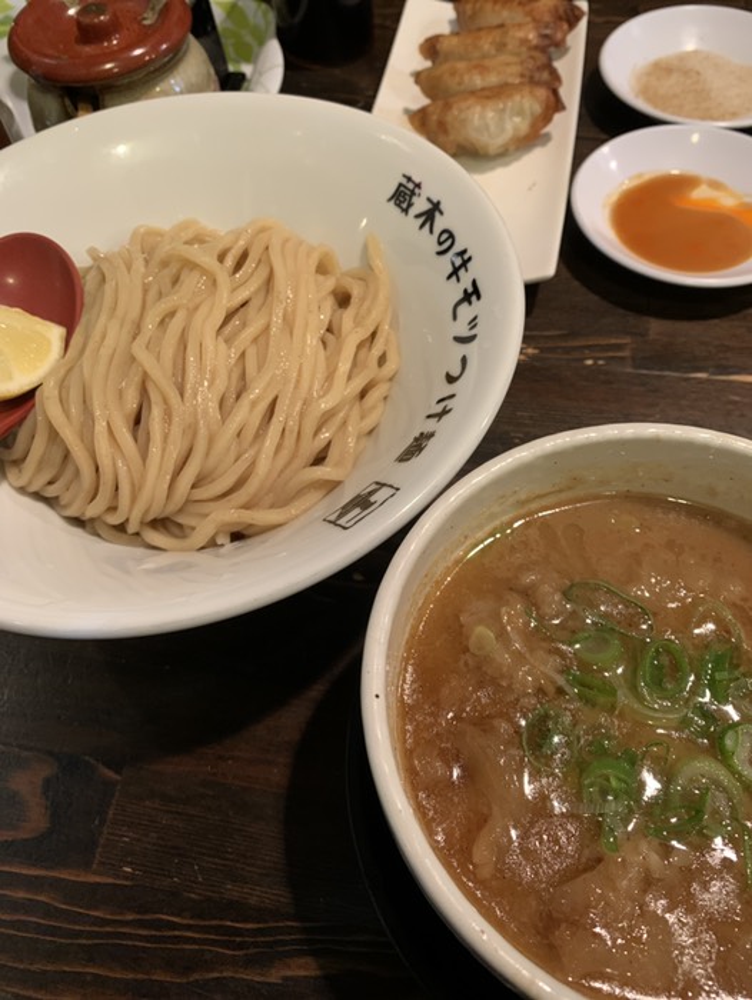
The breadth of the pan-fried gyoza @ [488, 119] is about 0.035 metres.
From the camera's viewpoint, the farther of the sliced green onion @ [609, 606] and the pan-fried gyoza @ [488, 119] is the pan-fried gyoza.
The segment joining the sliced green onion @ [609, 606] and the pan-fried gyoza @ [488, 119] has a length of 0.328 metres.
